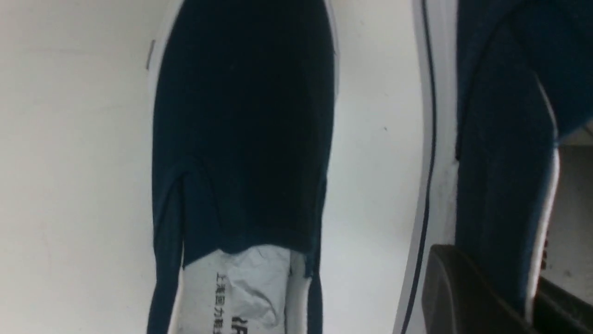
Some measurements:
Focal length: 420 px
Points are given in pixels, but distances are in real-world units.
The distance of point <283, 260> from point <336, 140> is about 0.085 metres.
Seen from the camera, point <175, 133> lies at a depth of 0.191 metres.
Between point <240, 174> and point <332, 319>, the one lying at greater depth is point <332, 319>.
